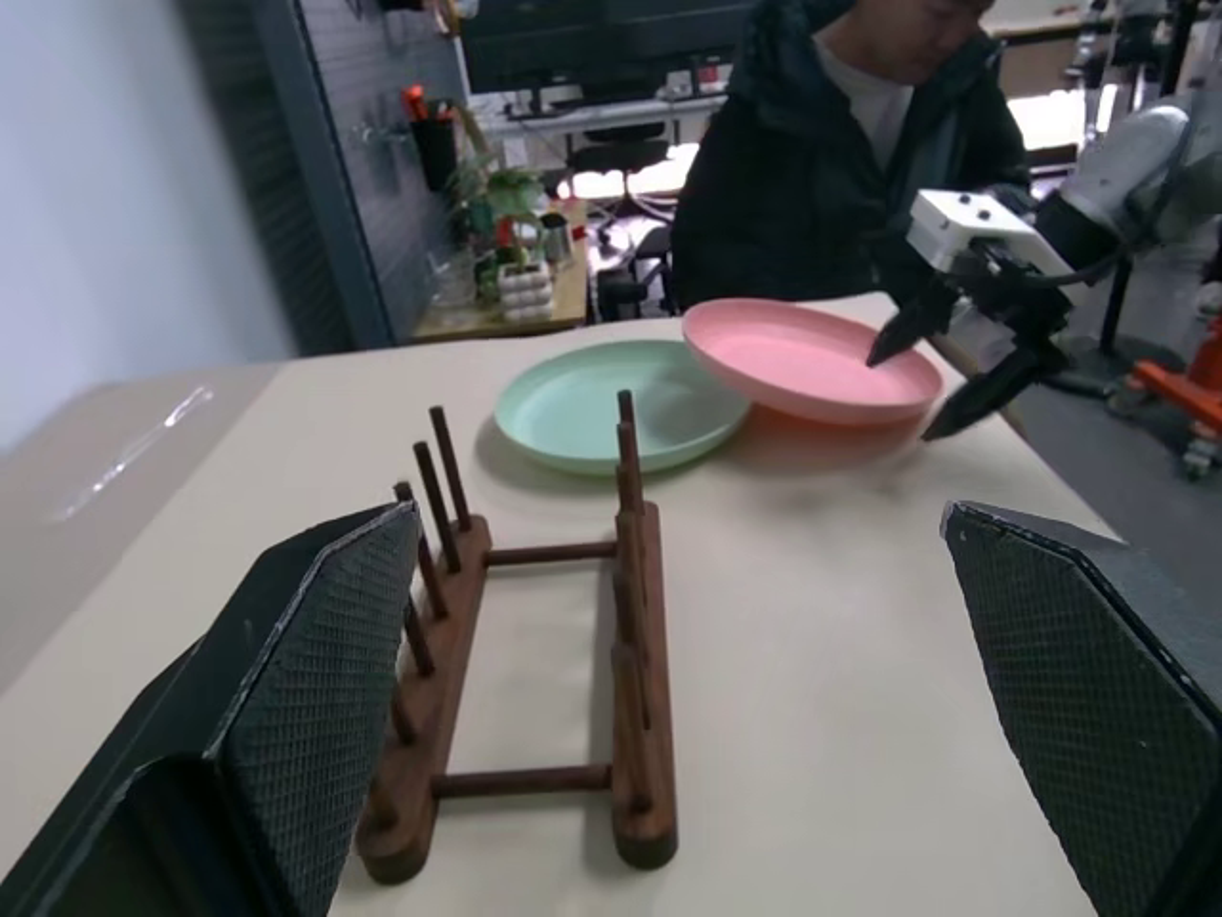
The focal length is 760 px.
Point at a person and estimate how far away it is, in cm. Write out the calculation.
Location: (841, 132)
Edge pixels: (697, 154), (1023, 151)
Apparent size = √((1023 - 697)² + (154 - 151)²) = 326 px
Actual size ≈ 42.4 cm
Distance from the camera = focal length · actual size / apparent size = 760 · 42.4 / 326 = 98.8 cm
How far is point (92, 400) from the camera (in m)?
0.716
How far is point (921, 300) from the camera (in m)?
0.465
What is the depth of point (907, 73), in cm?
87.1
